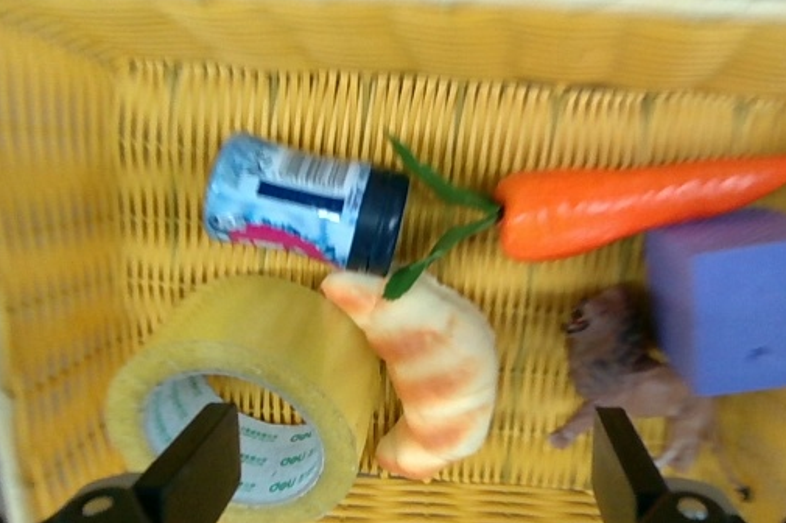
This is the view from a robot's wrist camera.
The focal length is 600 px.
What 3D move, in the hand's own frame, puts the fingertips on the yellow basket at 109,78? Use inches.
Left 5.8 inches, up 4.0 inches, forward 4.8 inches.

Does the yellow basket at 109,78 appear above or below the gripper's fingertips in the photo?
Above.

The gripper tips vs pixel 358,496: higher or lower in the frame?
Higher.

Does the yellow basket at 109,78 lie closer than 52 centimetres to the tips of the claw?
Yes.

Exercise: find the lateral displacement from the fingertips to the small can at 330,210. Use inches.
Left 1.6 inches.

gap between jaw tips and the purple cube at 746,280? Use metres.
0.148 metres.

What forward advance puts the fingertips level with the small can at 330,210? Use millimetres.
87 millimetres.

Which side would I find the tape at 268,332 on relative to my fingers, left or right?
Left.

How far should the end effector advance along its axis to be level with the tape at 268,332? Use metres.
0.087 metres.

